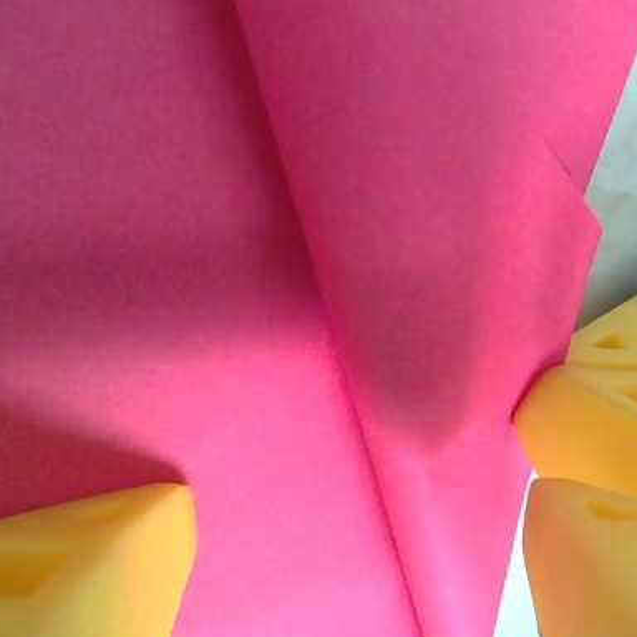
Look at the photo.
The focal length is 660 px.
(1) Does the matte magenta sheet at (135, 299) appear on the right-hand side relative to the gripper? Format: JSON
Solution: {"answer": false}
